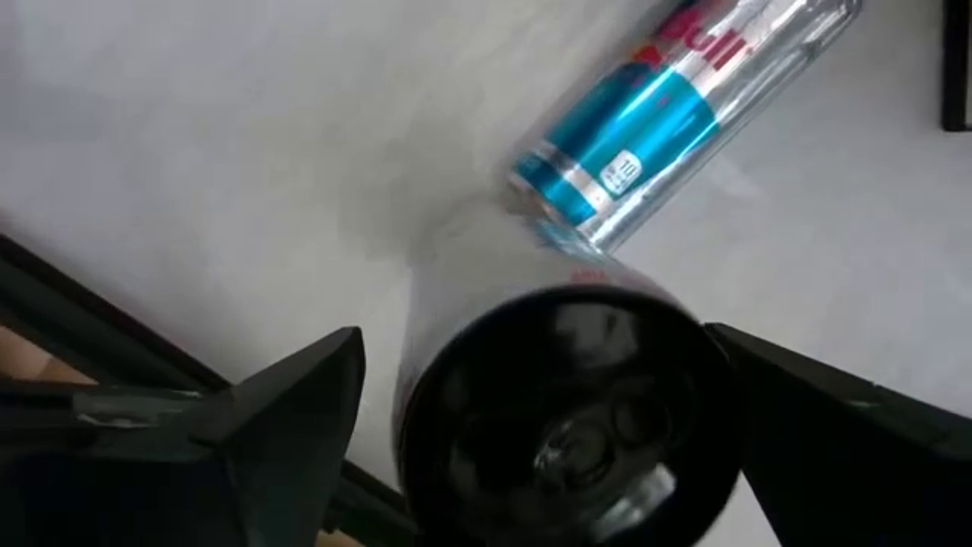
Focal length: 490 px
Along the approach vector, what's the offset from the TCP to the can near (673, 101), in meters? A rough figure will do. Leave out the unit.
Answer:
0.08
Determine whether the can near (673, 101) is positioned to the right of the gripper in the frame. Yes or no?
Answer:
yes
